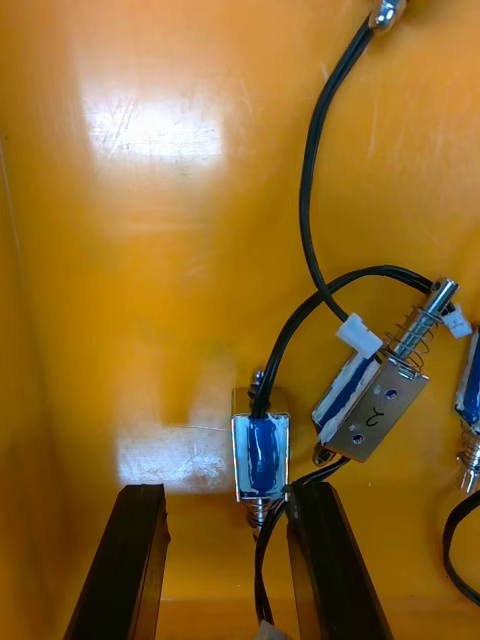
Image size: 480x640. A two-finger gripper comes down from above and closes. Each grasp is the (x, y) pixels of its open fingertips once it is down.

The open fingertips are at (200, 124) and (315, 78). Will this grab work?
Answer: No

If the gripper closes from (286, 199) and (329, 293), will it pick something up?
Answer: No

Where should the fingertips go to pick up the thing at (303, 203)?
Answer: [[264, 257], [366, 239]]

